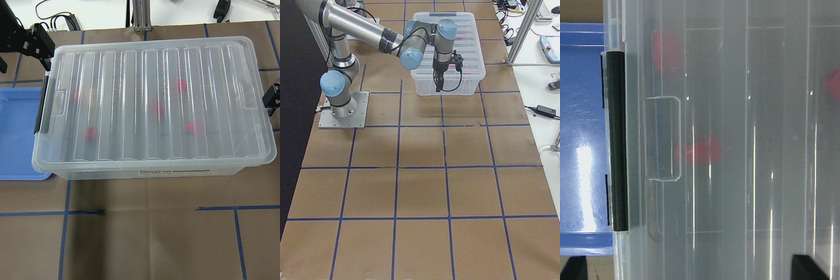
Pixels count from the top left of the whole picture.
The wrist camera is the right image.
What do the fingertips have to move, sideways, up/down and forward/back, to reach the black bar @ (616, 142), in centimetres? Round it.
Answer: Move the gripper 6 centimetres left, 4 centimetres up and 17 centimetres forward.
